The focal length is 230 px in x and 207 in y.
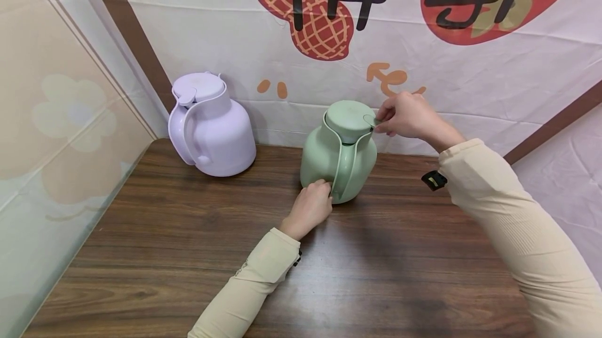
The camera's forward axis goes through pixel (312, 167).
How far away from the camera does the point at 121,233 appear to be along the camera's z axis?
483mm

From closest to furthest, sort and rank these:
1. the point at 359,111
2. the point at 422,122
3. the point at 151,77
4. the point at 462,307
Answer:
1. the point at 422,122
2. the point at 359,111
3. the point at 462,307
4. the point at 151,77

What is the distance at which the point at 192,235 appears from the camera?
0.488m

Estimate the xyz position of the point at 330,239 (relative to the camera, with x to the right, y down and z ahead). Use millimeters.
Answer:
(41, 181, 513)

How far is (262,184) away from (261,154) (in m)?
0.113

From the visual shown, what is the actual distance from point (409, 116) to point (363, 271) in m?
0.366

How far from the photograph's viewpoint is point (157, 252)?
1.523ft

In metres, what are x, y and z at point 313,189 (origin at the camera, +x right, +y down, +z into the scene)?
(0.002, 0.040, 0.382)

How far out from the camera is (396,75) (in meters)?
0.487

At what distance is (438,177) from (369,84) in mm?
314

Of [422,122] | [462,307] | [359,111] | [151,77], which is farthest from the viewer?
[151,77]

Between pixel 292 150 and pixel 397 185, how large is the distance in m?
0.317

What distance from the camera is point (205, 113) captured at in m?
0.430

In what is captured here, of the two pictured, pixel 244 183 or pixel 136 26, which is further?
pixel 244 183

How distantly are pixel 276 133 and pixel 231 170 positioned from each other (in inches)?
6.92

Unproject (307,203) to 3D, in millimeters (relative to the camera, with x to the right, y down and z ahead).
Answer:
(-7, 63, 363)

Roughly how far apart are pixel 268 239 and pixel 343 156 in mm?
184

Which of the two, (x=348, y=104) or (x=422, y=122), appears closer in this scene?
(x=422, y=122)

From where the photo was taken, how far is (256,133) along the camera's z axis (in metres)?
0.646

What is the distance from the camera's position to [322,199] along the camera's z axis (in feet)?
1.205

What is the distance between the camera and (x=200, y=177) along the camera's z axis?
0.587 m

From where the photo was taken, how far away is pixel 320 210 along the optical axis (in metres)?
0.361

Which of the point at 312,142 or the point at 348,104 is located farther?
the point at 312,142
